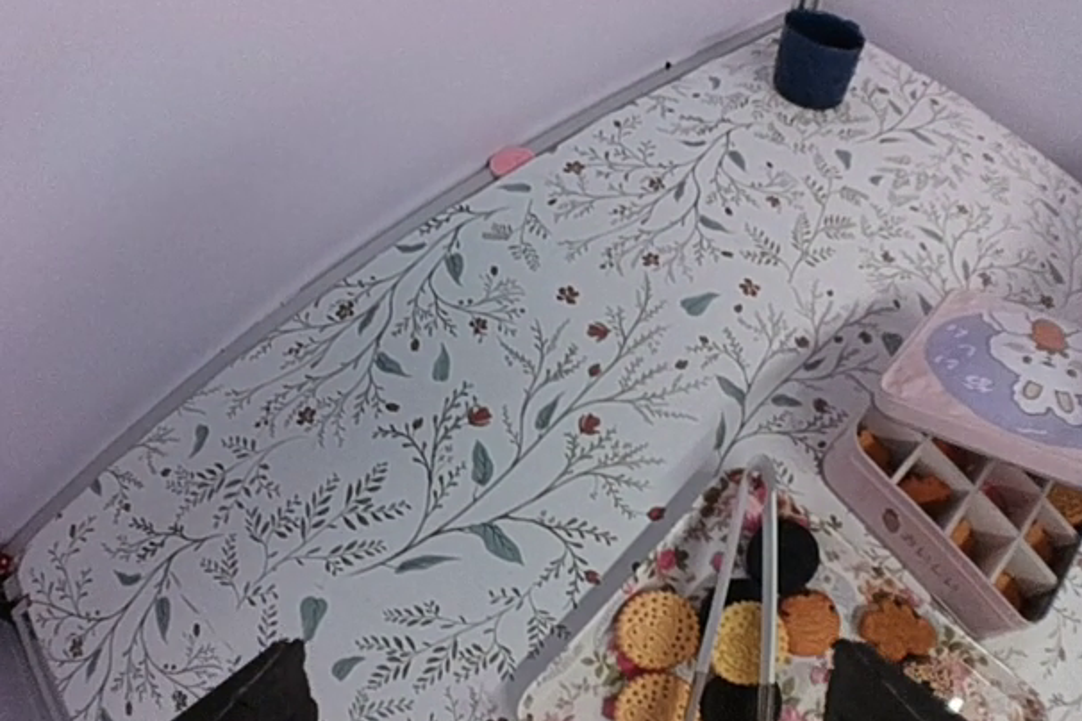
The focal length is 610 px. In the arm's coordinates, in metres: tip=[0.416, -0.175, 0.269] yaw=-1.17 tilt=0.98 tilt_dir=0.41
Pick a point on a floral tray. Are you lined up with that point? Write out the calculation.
Floral tray: at (565, 705)
Where the gripper would land if it went straight down: (578, 698)
Error right in the image ≈ -0.007 m
Error up in the image ≈ -0.004 m
Image right, in the arm's axes = (cos(yaw), sin(yaw)) = (cos(-1.17), sin(-1.17)) = (0.390, -0.921)
Image up, in the arm's axes = (-sin(yaw), cos(yaw)) = (0.921, 0.390)
Move = error right × image right + error up × image up = -0.007 × (0.390, -0.921) + (-0.004) × (0.921, 0.390) = (-0.006, 0.005) m
Target = tip + move = (0.416, -0.175) + (-0.006, 0.005) = (0.410, -0.170) m
Length of the move = √((-0.006)² + 0.005²) = 0.008 m
Lined up (within 0.02 m)? 0.008 < 0.02, so yes
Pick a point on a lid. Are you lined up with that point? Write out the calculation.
Lid: at (1006, 379)
Where the gripper would land if it went straight down: (578, 698)
Error right in the image ≈ 0.258 m
Error up in the image ≈ 0.148 m
Image right, in the arm's axes = (cos(yaw), sin(yaw)) = (cos(-1.17), sin(-1.17)) = (0.390, -0.921)
Image up, in the arm's axes = (-sin(yaw), cos(yaw)) = (0.921, 0.390)
Move = error right × image right + error up × image up = 0.258 × (0.390, -0.921) + 0.148 × (0.921, 0.390) = (0.237, -0.180) m
Target = tip + move = (0.416, -0.175) + (0.237, -0.180) = (0.653, -0.355) m
Length of the move = √(0.237² + (-0.180)²) = 0.298 m
Lined up (within 0.02 m)? 0.298 ≥ 0.02, so no
